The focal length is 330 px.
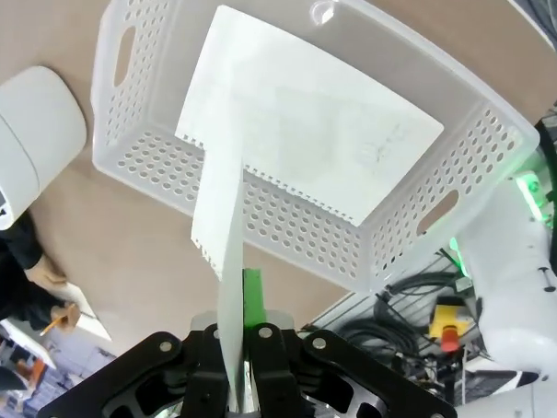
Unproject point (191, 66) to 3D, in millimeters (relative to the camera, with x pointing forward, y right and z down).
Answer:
(269, -75, -125)

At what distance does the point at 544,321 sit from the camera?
0.247m

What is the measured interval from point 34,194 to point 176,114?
173 millimetres

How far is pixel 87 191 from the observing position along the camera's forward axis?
1.354ft

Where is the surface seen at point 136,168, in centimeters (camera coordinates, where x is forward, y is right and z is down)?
(28.4, -12.8, -3.7)

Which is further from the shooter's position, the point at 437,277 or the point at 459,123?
the point at 437,277

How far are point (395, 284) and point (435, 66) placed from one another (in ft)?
1.585

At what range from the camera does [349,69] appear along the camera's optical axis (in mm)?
244

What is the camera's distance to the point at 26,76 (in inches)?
10.47

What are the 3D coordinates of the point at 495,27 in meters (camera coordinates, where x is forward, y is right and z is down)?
(0.190, 0.166, -0.139)

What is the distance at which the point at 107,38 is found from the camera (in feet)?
0.616

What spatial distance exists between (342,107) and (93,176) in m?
0.323

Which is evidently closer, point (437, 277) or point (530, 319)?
point (530, 319)

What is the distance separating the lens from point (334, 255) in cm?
31.8

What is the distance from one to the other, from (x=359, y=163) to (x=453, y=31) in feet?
0.475

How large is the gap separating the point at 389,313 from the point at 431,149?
0.504 m

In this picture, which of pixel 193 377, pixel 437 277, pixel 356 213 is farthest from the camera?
pixel 437 277

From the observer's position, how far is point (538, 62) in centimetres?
19.4

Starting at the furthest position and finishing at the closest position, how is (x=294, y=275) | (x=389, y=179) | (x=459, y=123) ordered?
(x=294, y=275), (x=389, y=179), (x=459, y=123)

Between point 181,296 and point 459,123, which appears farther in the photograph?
point 181,296

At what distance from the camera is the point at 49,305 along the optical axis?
71.8 centimetres

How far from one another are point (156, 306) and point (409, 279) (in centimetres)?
48.7

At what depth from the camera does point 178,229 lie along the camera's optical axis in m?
0.423
